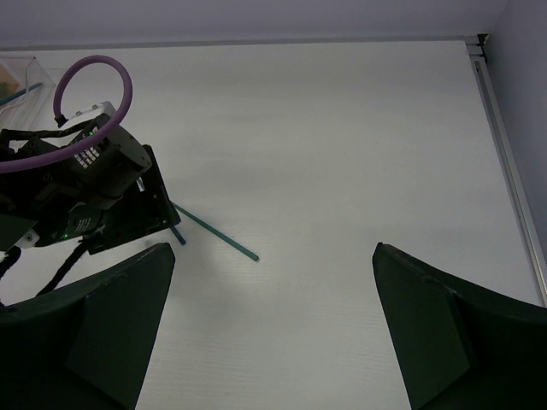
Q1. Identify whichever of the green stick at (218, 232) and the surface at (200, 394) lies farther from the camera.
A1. The green stick at (218, 232).

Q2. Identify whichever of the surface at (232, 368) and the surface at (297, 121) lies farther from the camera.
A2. The surface at (297, 121).

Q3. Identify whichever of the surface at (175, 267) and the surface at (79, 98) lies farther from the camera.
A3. The surface at (79, 98).

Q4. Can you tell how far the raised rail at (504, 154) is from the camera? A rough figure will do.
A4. ~20 in.

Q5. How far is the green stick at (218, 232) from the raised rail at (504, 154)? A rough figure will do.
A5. ~18 in.

